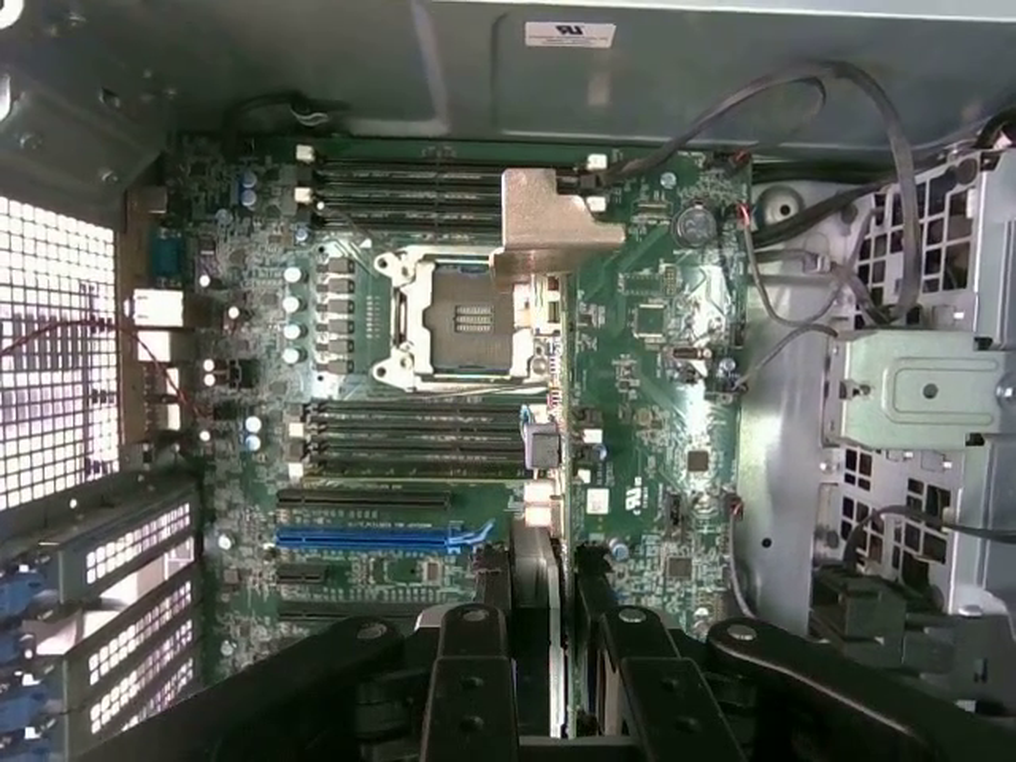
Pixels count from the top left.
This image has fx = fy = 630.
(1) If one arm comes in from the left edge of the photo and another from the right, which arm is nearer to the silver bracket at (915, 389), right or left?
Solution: right
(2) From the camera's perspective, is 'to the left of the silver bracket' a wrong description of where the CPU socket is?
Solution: no
